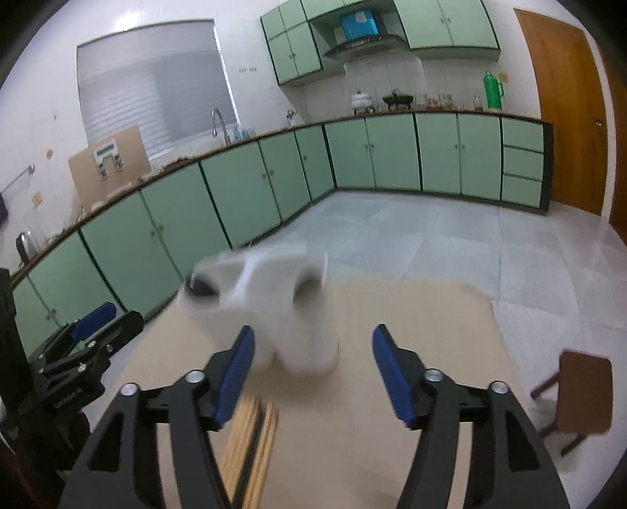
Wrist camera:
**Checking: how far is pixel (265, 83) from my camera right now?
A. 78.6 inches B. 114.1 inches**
A. 78.6 inches

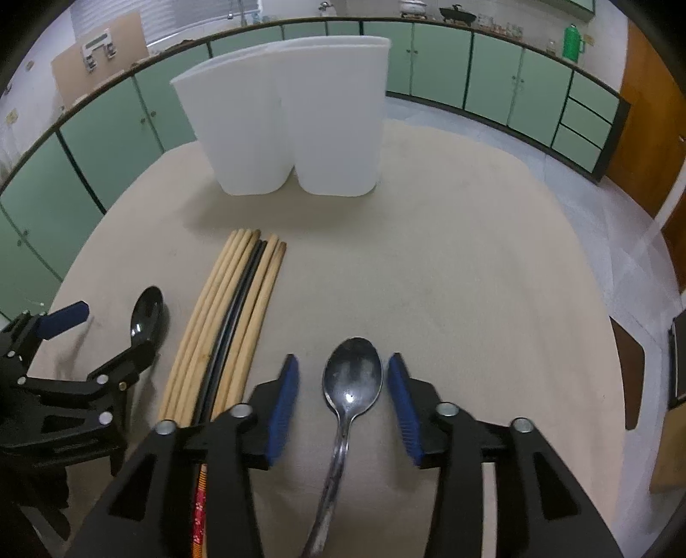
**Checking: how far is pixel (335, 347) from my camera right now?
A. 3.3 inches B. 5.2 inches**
B. 5.2 inches

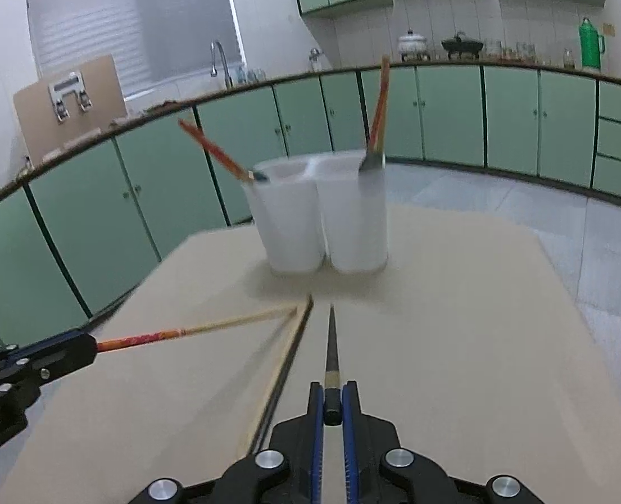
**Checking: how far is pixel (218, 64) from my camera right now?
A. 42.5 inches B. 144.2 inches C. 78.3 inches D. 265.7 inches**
C. 78.3 inches

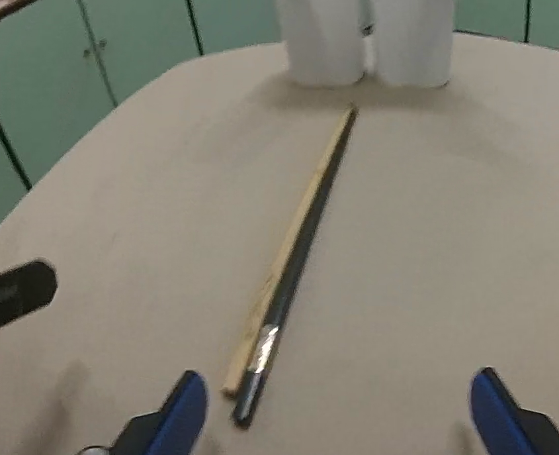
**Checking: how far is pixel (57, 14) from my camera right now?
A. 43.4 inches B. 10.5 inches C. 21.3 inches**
A. 43.4 inches

